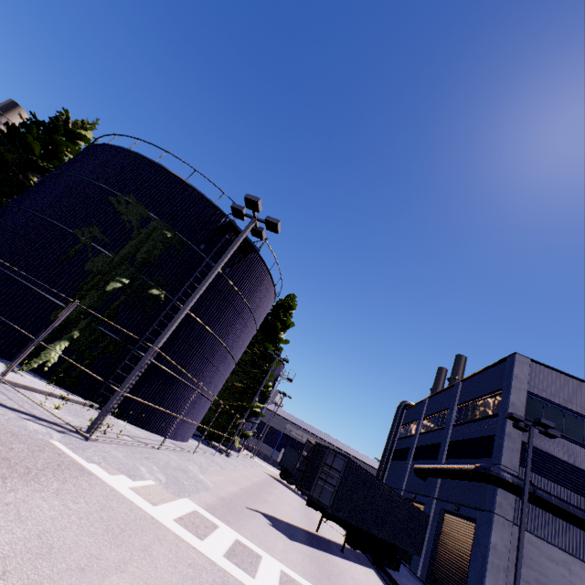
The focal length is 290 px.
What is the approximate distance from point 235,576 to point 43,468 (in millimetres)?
4450

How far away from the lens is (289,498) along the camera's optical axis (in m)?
23.0

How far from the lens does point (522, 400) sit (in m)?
18.7

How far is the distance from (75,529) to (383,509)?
16.3 m

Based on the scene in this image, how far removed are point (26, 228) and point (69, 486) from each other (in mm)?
14379

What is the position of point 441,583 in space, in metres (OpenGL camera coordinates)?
(9.38, -18.27, -18.36)

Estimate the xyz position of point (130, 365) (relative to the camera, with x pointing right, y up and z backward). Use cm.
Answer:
(-780, -350, -1407)

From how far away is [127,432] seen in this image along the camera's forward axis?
40.5 feet

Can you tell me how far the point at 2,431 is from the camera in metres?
6.30

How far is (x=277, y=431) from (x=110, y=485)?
5924cm

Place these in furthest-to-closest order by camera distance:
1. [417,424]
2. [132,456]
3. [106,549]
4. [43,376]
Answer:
1. [417,424]
2. [43,376]
3. [132,456]
4. [106,549]

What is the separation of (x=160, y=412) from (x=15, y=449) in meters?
10.5

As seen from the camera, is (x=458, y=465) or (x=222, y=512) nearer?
(x=222, y=512)

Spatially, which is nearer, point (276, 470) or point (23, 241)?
point (23, 241)

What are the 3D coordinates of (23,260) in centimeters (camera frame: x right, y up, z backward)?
(-1255, 147, -1364)

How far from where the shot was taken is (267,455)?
56844 millimetres

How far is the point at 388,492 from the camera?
16281 millimetres

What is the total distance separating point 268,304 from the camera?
23.5m

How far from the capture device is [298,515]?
1761 cm

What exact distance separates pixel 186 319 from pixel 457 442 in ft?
74.5

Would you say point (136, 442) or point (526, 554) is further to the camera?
point (526, 554)

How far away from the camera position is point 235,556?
6.98 m

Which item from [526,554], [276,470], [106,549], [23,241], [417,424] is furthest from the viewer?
[276,470]
